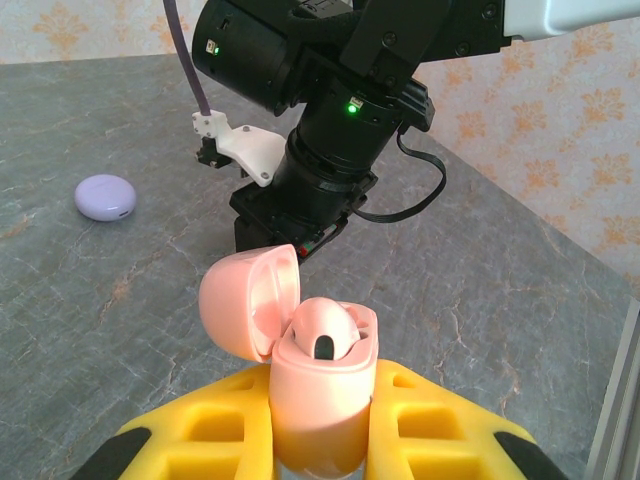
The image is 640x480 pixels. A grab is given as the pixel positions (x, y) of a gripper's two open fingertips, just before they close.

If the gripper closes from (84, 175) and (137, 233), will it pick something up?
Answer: Yes

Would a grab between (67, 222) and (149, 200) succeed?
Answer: Yes

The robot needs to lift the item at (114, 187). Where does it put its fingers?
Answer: [[62, 205], [148, 203]]

